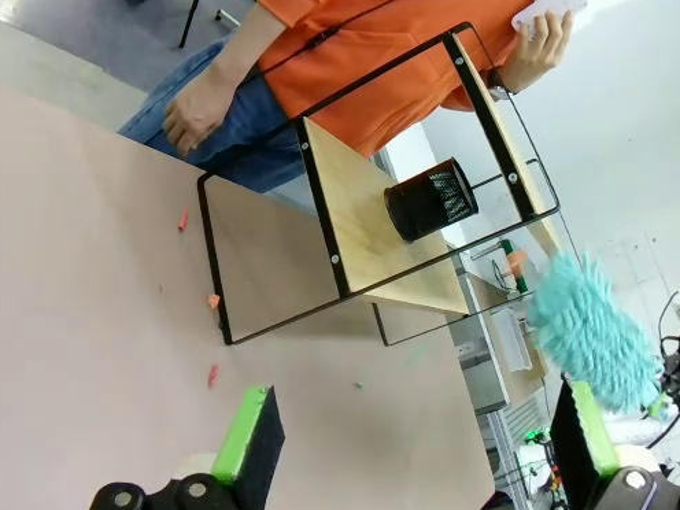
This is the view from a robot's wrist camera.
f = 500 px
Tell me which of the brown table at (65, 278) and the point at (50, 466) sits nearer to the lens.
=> the point at (50, 466)
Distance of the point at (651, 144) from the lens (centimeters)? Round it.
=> 316 centimeters
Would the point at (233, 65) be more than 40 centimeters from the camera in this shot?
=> yep
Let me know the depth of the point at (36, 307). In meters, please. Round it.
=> 0.34 meters
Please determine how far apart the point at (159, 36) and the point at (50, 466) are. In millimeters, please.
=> 2311 millimeters
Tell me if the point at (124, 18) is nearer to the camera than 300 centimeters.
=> yep
